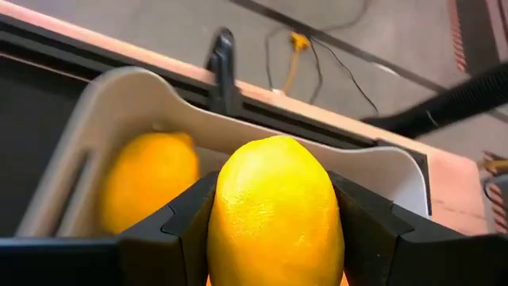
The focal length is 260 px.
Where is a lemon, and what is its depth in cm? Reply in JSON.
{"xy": [275, 239], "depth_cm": 7.3}
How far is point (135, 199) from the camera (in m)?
0.14
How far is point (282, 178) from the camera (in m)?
0.08
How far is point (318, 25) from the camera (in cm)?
157.1
